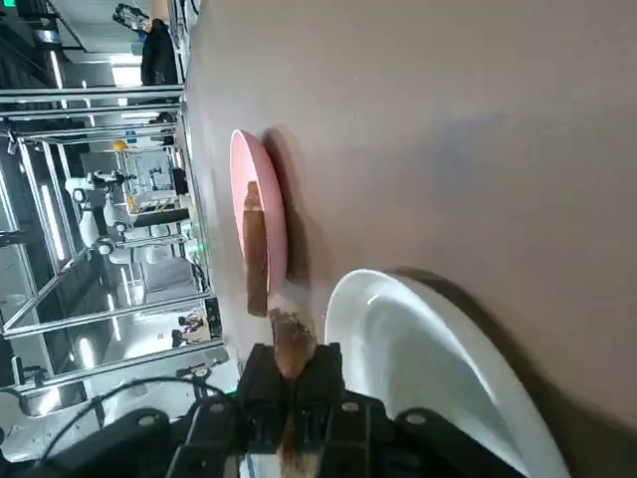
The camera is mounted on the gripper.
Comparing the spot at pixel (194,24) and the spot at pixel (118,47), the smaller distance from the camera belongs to the spot at pixel (194,24).
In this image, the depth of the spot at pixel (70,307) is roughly 5.33 m.
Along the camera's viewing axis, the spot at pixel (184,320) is 7.06 m out.
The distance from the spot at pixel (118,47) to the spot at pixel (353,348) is 7.55 m.
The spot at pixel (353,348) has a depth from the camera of 0.25 m.
